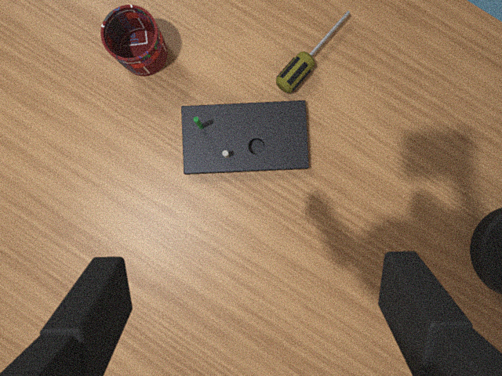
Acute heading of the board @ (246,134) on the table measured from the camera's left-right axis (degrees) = 3
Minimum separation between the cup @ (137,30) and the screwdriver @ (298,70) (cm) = 11.1
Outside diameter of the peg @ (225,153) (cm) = 0.5
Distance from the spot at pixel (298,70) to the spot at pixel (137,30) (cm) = 16.6
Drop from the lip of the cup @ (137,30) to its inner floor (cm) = 4.2
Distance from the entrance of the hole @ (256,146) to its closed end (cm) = 1.0
